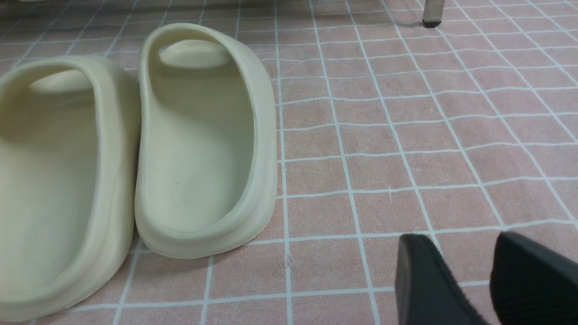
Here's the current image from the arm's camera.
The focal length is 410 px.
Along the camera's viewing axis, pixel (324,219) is 287 mm out.
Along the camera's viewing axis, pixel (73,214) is 292 mm out.
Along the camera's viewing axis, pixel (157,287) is 257 mm out.
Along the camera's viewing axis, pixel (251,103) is 278 mm out.
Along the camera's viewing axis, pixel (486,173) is 311 mm out.
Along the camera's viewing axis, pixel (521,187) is 299 mm out.
